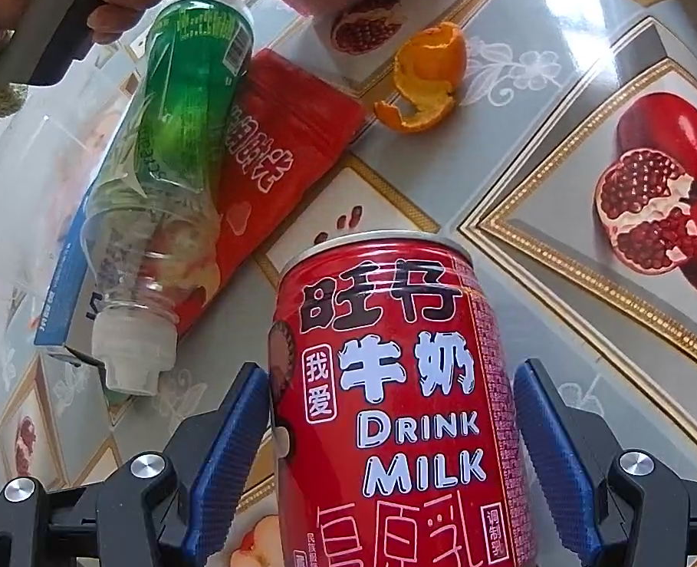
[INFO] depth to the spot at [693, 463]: 96 millimetres
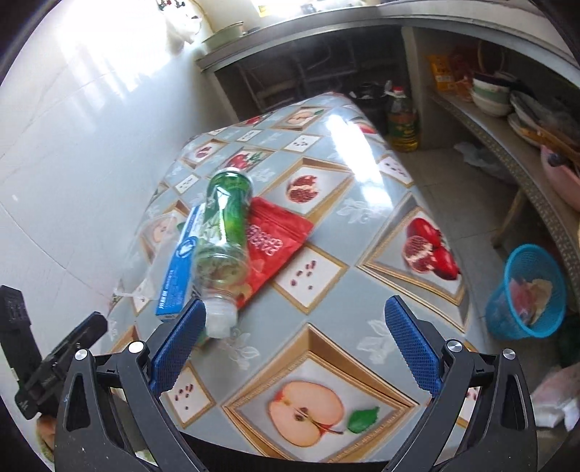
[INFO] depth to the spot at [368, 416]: 131 millimetres
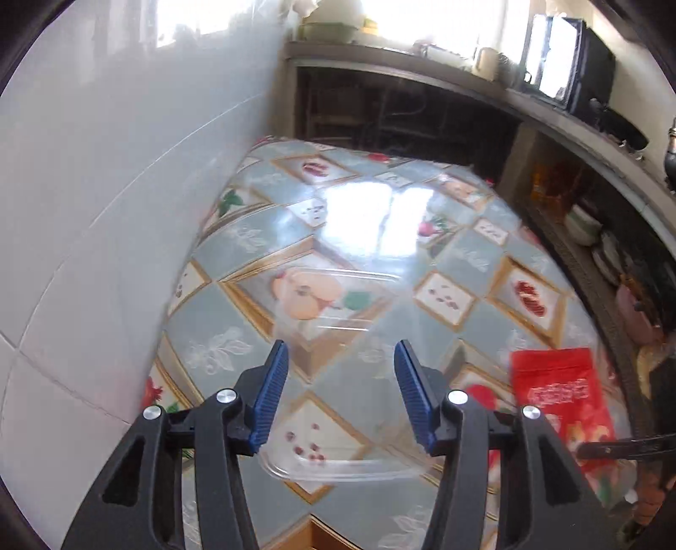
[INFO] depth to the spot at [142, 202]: 185 millimetres
